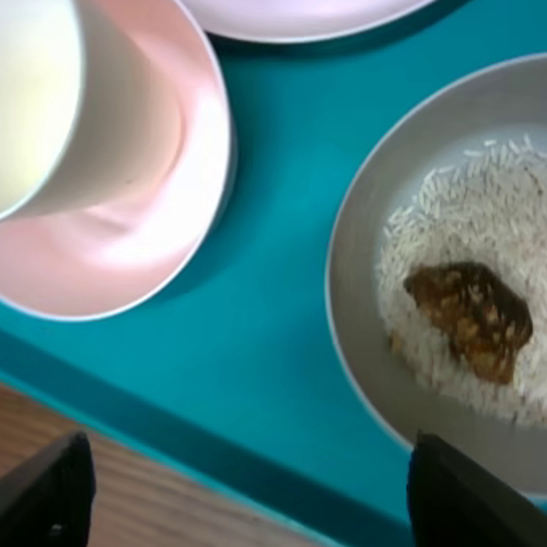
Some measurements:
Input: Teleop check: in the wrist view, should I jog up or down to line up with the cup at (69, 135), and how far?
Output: Up 5.0 cm.
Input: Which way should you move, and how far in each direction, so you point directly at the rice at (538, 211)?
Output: Right 9.1 cm / up 2.1 cm.
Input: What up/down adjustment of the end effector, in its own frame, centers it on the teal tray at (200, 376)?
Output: Down 6.0 cm.
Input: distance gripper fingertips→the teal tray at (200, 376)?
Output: 12.6 cm.
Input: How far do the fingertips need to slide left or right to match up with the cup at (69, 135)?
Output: Left 4.3 cm.
